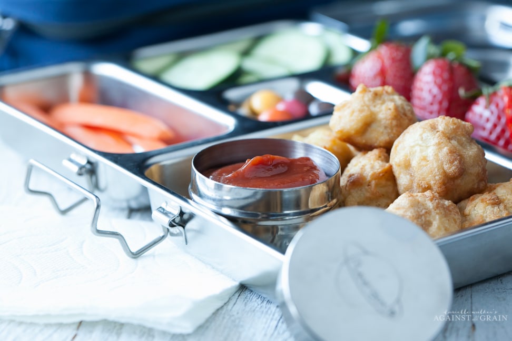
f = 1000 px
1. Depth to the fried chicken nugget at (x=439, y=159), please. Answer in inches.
17.2
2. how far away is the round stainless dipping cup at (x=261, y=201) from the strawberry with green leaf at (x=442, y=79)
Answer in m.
0.173
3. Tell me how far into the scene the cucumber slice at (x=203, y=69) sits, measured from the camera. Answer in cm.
67.2
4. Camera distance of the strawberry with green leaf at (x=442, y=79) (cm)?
55.1
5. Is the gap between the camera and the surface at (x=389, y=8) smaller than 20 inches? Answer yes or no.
No.
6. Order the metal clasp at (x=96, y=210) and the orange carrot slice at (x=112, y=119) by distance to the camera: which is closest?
metal clasp
